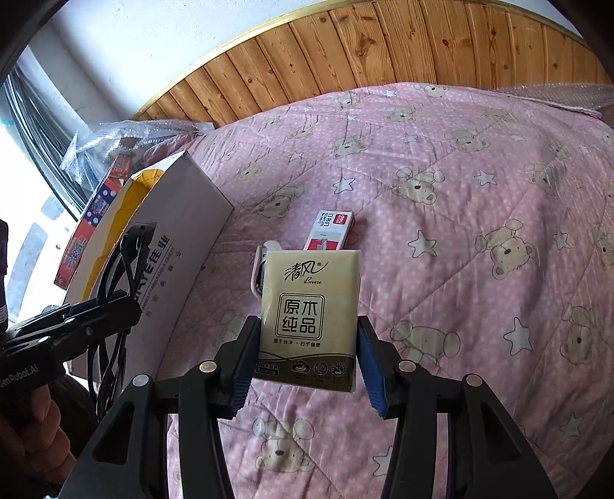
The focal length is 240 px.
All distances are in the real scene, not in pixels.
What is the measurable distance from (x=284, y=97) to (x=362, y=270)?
0.520m

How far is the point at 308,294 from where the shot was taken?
116mm

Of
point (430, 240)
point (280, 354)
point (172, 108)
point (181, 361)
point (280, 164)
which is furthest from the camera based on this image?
point (172, 108)

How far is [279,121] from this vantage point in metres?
0.457

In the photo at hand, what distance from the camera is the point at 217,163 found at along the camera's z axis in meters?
0.462

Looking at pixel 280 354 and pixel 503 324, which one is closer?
pixel 280 354

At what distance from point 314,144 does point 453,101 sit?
0.280 meters

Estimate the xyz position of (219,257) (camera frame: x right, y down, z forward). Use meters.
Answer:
(-0.114, -0.004, 0.297)

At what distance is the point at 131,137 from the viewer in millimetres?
581

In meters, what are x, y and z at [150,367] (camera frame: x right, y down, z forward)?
(-0.200, 0.137, 0.231)

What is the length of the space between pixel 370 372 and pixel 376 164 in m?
0.257

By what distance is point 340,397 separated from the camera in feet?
0.529

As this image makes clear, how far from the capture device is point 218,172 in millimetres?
434

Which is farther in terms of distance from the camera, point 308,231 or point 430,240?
point 308,231

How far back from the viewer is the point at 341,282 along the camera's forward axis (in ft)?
0.378

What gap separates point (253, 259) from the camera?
270mm

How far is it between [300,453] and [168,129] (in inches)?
34.58

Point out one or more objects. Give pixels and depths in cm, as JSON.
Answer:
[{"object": "red-and-white stationery box", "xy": [332, 230], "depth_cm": 22.7}, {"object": "tissue pack", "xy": [311, 311], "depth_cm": 11.2}, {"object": "bed", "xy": [441, 161], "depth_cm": 23.8}]
